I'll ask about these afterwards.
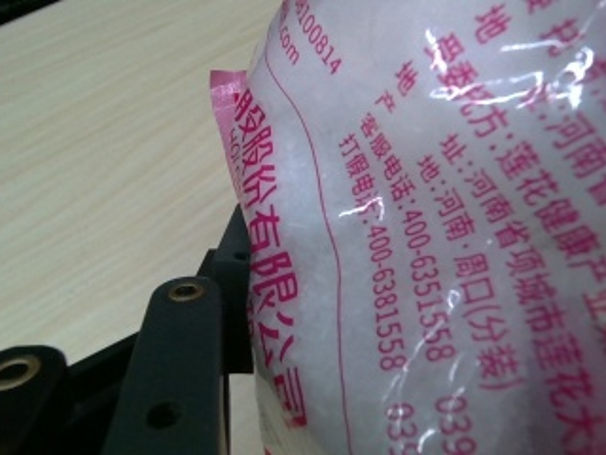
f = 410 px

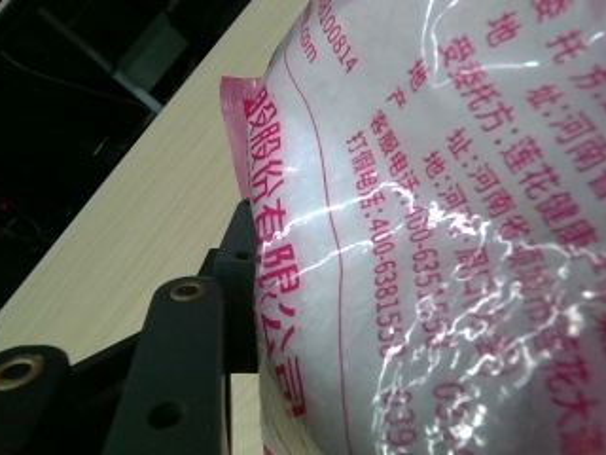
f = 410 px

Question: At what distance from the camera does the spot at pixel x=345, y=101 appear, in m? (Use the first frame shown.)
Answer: 0.079m.

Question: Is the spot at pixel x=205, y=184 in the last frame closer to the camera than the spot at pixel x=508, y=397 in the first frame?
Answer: No.

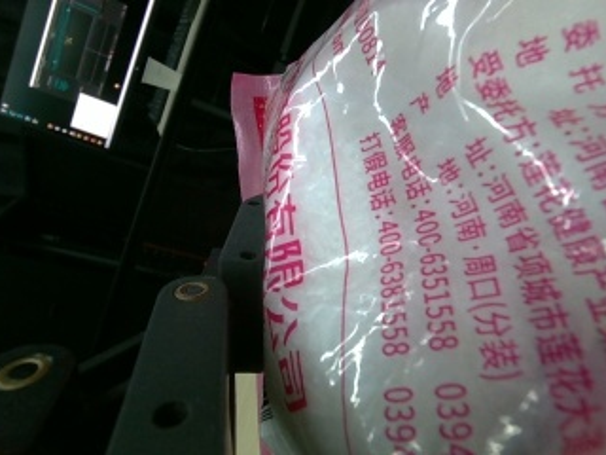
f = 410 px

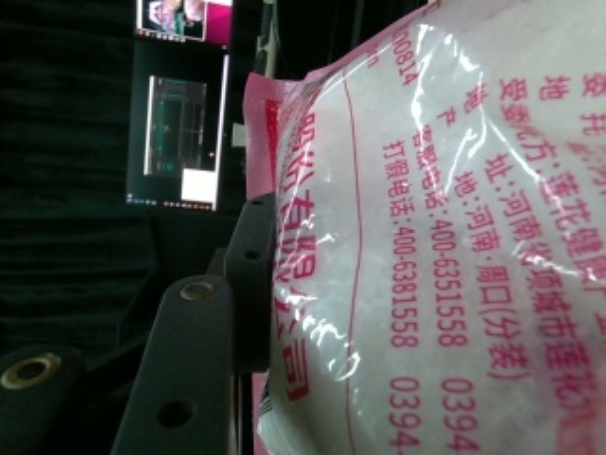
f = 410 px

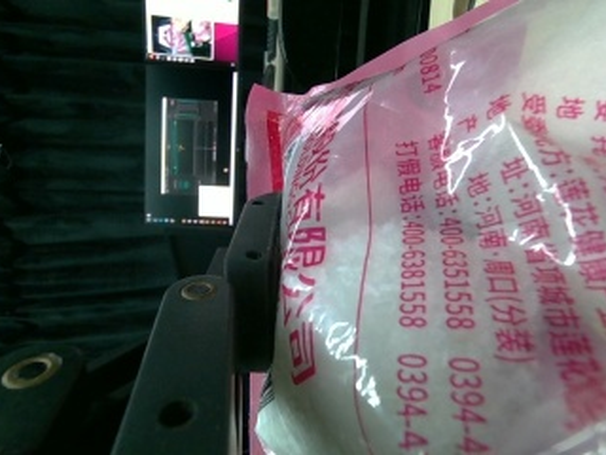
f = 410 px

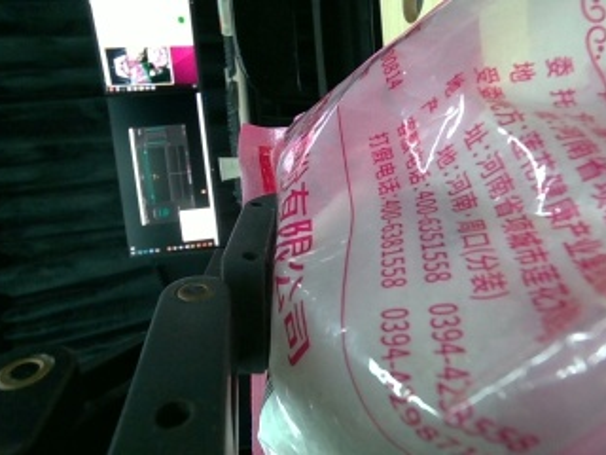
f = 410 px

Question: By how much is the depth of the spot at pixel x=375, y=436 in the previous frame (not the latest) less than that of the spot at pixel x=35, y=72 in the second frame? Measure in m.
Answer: 1.011m.

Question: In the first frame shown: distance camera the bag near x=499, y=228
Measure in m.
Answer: 0.061m.

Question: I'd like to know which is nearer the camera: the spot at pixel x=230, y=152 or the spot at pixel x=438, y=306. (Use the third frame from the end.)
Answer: The spot at pixel x=438, y=306.

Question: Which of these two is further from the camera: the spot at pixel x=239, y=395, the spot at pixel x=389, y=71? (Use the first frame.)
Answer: The spot at pixel x=239, y=395.

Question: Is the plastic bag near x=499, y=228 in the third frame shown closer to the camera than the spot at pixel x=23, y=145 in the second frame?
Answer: Yes.

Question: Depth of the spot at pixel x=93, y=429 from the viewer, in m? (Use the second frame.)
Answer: 0.066m.

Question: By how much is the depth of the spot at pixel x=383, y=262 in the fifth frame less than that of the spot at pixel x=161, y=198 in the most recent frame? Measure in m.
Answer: 1.714m.

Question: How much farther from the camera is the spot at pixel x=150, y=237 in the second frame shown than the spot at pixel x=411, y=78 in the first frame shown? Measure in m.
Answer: 0.271m.

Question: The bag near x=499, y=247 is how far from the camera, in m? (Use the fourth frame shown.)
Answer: 0.074m.

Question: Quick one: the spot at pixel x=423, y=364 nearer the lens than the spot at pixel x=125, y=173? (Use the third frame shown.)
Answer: Yes.

